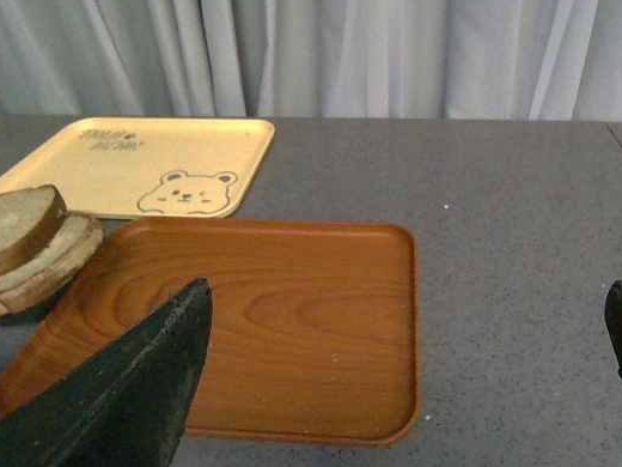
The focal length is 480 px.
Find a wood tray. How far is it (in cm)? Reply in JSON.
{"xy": [315, 349], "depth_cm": 37.5}
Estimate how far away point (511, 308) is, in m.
0.408
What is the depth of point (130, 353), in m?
0.074
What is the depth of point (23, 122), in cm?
73.6
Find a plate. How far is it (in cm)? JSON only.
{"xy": [115, 168], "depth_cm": 61.3}
